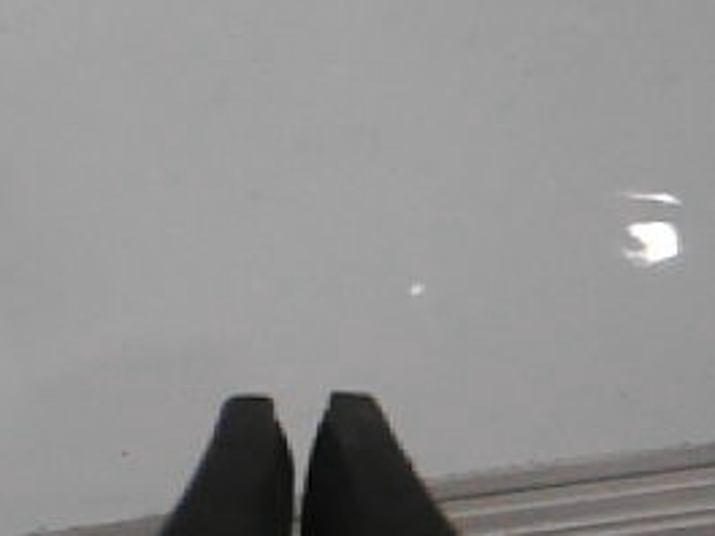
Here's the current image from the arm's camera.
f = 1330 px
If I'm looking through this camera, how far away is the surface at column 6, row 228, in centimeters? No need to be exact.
17
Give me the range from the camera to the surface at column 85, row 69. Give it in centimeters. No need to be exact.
17
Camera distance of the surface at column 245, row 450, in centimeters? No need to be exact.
10
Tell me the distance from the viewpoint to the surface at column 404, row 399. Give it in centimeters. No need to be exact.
17
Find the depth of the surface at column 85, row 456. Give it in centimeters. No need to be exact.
17
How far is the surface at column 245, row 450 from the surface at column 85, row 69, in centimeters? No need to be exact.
8
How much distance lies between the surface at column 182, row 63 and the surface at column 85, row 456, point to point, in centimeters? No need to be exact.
5
